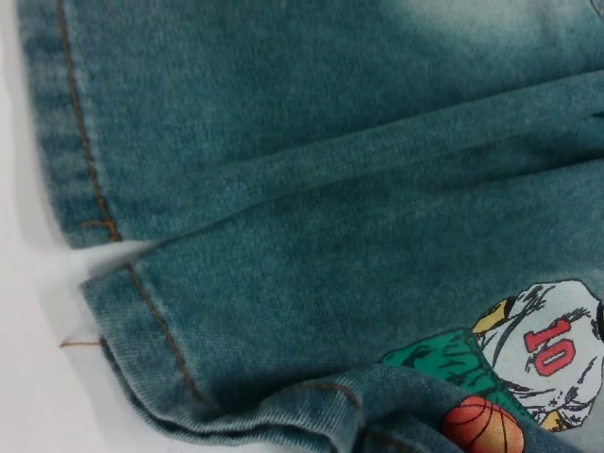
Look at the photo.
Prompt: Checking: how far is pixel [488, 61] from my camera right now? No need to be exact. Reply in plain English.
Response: Pixel [488, 61] sits 24 centimetres from the camera.

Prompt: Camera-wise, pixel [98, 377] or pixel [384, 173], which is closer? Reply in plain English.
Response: Depth-wise, of pixel [98, 377] and pixel [384, 173], the nearer is pixel [98, 377].

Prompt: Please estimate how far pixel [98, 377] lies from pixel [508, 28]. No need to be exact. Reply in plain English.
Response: In the real scene, pixel [98, 377] and pixel [508, 28] are separated by 21 centimetres, point to point.

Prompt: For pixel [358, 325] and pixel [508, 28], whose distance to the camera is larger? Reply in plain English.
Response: Out of pixel [358, 325] and pixel [508, 28], the one further from the camera is pixel [508, 28].

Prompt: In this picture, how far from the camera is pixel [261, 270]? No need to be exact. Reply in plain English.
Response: Pixel [261, 270] appears at a camera distance of 20 centimetres.

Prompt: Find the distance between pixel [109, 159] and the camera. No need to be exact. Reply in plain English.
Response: Measured from the camera, pixel [109, 159] is 19 centimetres away.

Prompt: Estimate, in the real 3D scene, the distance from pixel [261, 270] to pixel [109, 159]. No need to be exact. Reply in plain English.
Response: Going straight from pixel [261, 270] to pixel [109, 159] covers 6 centimetres.

